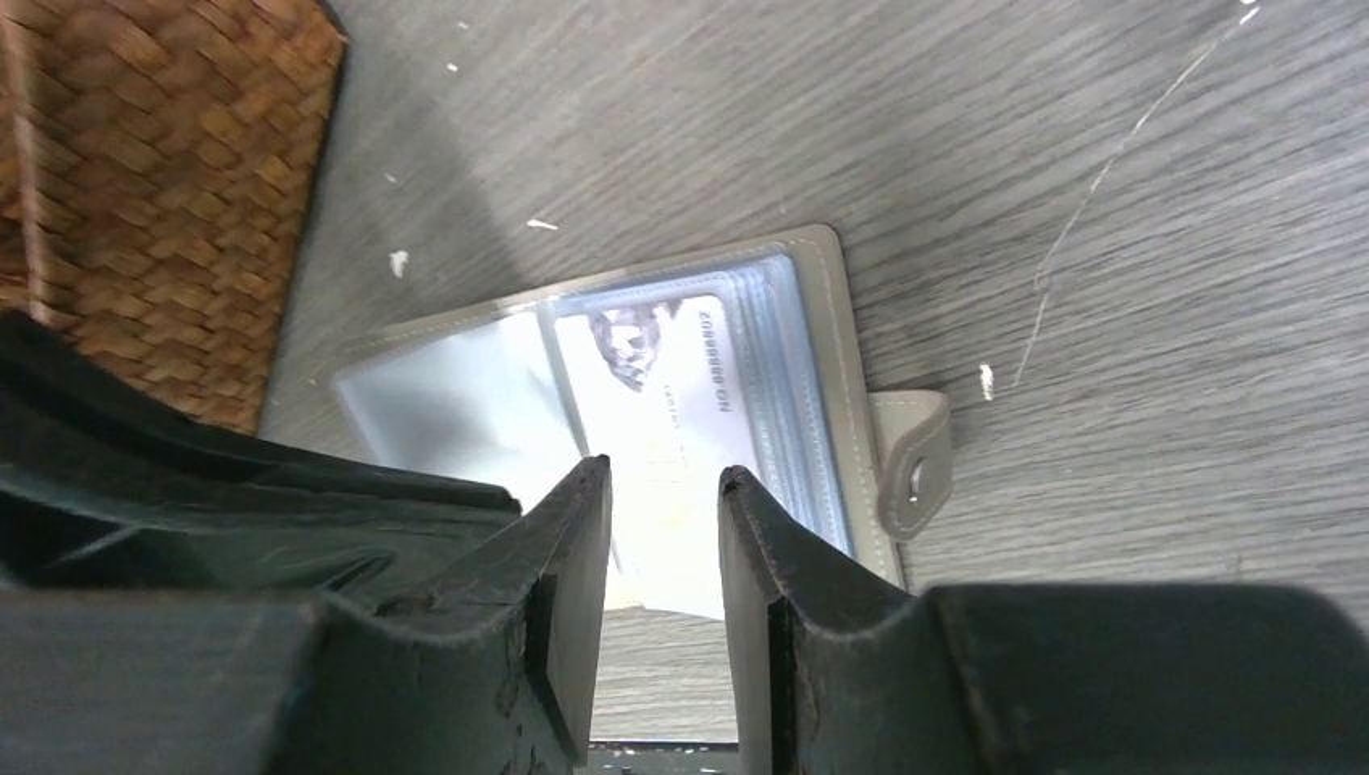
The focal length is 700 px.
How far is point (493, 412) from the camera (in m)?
0.215
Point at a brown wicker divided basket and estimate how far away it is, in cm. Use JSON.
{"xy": [168, 92], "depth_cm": 17.8}
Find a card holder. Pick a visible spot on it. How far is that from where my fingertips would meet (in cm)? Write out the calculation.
Where the fingertips would meet: at (662, 481), depth ≈ 14.9 cm
Card holder: at (672, 364), depth ≈ 17.8 cm
Ahead = object depth - fingertip depth = 17.8 - 14.9 = 2.9 cm
Right of the fingertips ≈ 0.2 cm
Down from the fingertips ≈ -2.6 cm
Total distance = sqrt(ahead^2 + right^2 + down^2) = sqrt(2.9^2 + 0.2^2 + (-2.6)^2) = 3.9 cm
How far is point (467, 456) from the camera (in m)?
0.227
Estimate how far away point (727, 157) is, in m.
0.165
